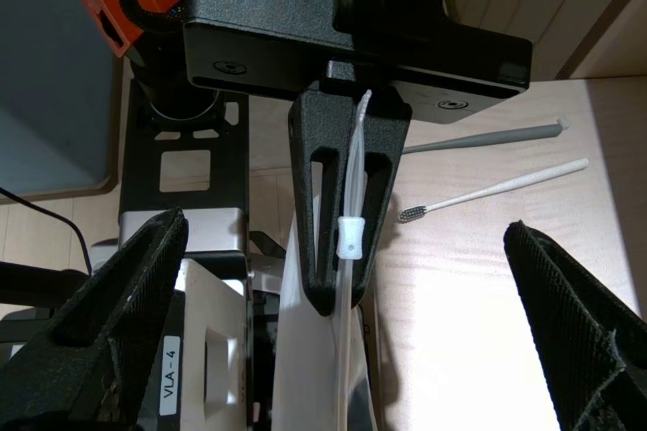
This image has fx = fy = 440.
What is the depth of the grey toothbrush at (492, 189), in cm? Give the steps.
Physical size ≈ 18.6 cm
Opposite edges: (398, 218), (588, 161)
Size in pixels = √((588 − 398)² + (218 − 161)²) = 198 px
Depth = focal length × physical size / size in pixels = 440 × 18.6 / 198 = 41.3 cm
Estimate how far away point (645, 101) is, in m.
0.420
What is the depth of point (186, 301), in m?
0.256
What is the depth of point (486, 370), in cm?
35.7
